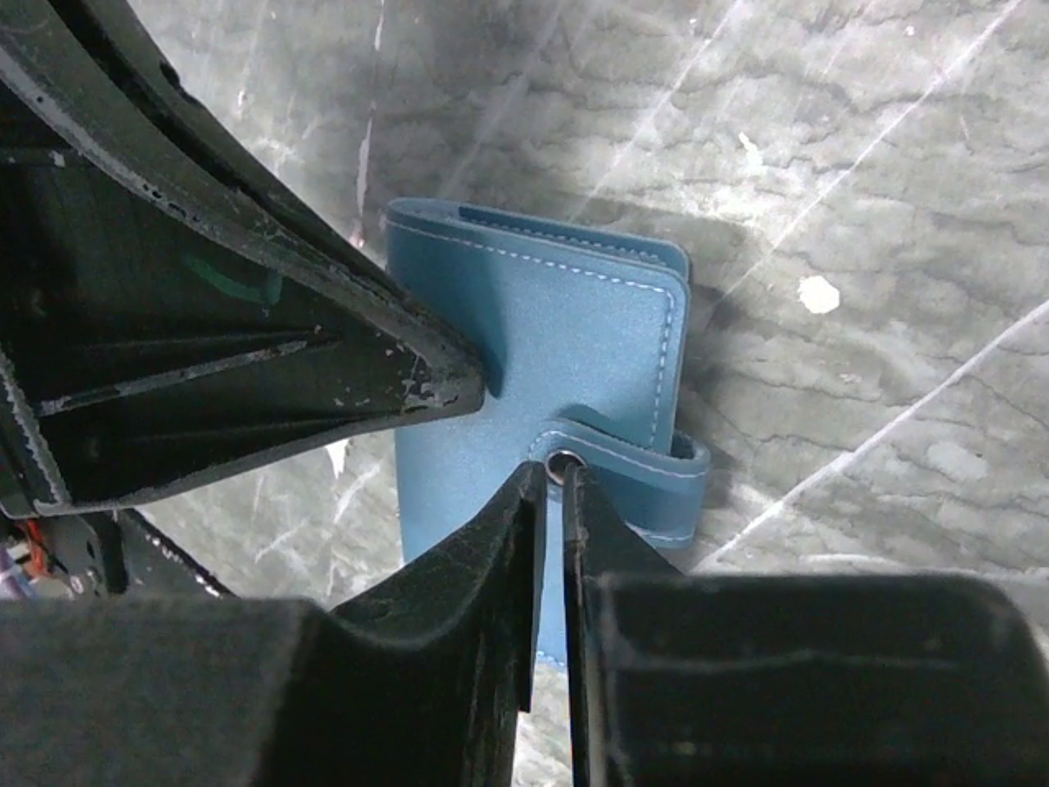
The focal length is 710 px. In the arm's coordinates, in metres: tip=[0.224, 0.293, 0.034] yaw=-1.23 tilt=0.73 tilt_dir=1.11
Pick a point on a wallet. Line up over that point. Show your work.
Wallet: pixel (563, 295)
Going straight down, the gripper lands at: (617, 434)
Gap right in the picture ≈ -0.001 m
Gap up in the picture ≈ 0.038 m
Picture right, in the arm's axes = (cos(yaw), sin(yaw)) = (cos(-1.23), sin(-1.23)) = (0.334, -0.942)
Picture up, in the arm's axes = (-sin(yaw), cos(yaw)) = (0.942, 0.334)
Move = gap right × picture right + gap up × picture up = -0.001 × (0.334, -0.942) + 0.038 × (0.942, 0.334) = (0.035, 0.014) m
Target = tip + move = (0.224, 0.293) + (0.035, 0.014) = (0.259, 0.307) m
Distance to move = √(0.035² + 0.014²) = 0.038 m
Lined up before the move (within 0.02 m)? 0.038 ≥ 0.02, so no
